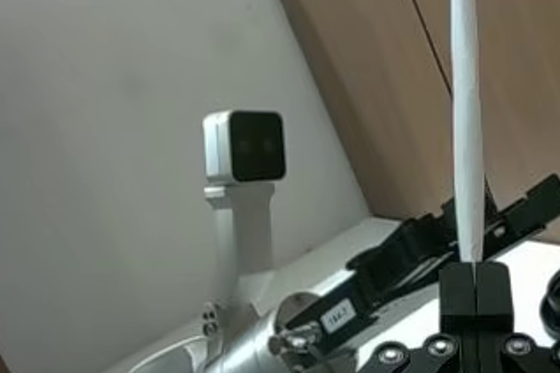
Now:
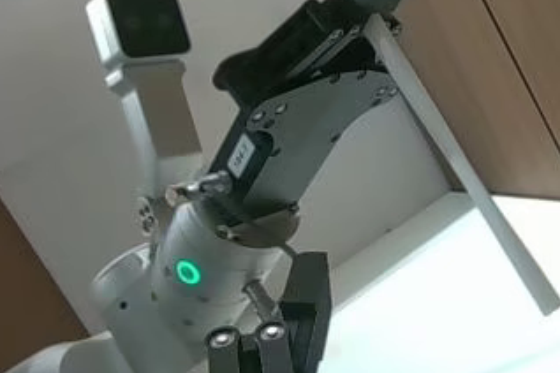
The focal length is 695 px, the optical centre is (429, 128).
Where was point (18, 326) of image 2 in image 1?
out of view
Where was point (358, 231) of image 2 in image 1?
[279, 249]
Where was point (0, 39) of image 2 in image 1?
out of view
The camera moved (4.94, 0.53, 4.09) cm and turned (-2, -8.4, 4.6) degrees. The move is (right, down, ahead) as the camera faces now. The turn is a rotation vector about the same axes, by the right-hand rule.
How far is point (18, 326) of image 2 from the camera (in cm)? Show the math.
In image 1: out of view, so can't triangulate
Depth ≈ 86.3 cm
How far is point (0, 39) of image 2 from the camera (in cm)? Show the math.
In image 1: out of view, so can't triangulate
Depth ≈ 83.5 cm
